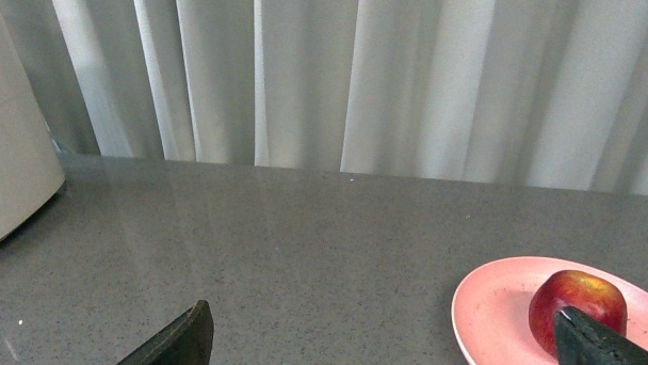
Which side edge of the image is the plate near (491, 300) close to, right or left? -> Right
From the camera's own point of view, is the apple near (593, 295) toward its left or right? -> Right
